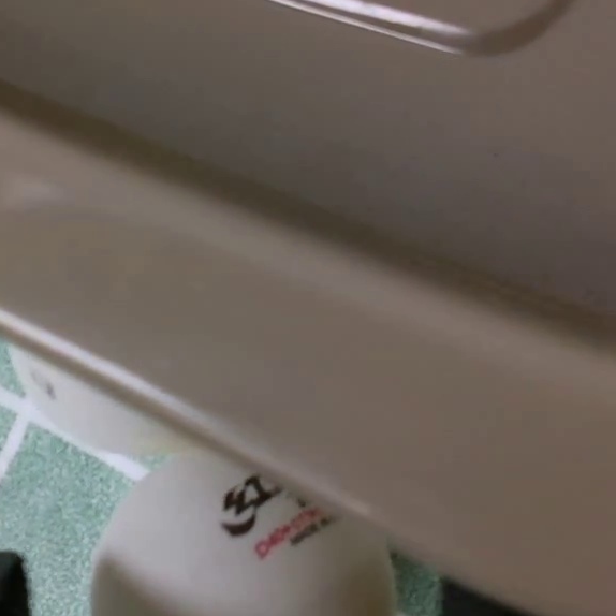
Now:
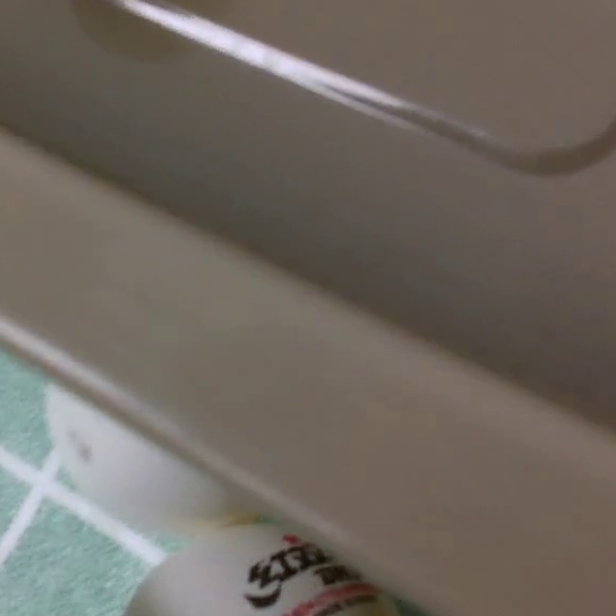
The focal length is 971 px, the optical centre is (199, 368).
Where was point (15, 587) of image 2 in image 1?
[8, 510]
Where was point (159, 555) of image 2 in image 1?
[140, 470]
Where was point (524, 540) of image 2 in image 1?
moved
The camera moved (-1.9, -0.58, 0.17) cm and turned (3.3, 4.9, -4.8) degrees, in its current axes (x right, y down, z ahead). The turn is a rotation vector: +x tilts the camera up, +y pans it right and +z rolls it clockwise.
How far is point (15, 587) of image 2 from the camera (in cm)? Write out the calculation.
Same point in image 1: (8, 510)
Lens distortion: small
With the camera's turn undone = (8, 510) rotated by (-3.3, -4.9, 4.8) degrees = (-96, 551)
Shift in x = -96 − 15 = -111 px
Pixels from centre = -96 − 199 = -295 px
Depth = (focal length × move right − pixels from centre × move ahead) / shift = (971 × (-1.9) − (-295) × 0.17) / (-111) = (-1844.9 − (-50.15)) / (-111) = -1794.75 / (-111) = 16.2 cm
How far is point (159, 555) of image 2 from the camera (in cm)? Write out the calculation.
Same point in image 1: (140, 470)
Lens distortion: small
With the camera's turn undone = (140, 470) rotated by (-3.3, -4.9, 4.8) degrees = (44, 519)
Shift in x = 44 − 159 = -115 px
Pixels from centre = 44 − 199 = -155 px
Depth = (focal length × move right − pixels from centre × move ahead) / shift = (971 × (-1.9) − (-155) × 0.17) / (-115) = (-1844.9 − (-26.35)) / (-115) = -1818.55 / (-115) = 15.8 cm
